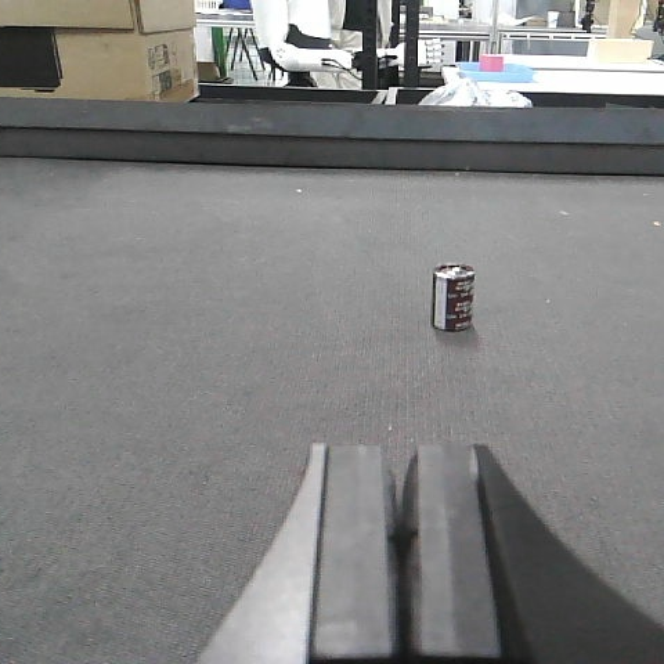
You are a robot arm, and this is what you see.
If you stood in front of the camera looking at it, would the cylindrical capacitor be on your right?
[A] yes
[B] no
B
To move the cylindrical capacitor farther from the middle of the picture, which way would it have to go, right or left?
[A] right
[B] left
A
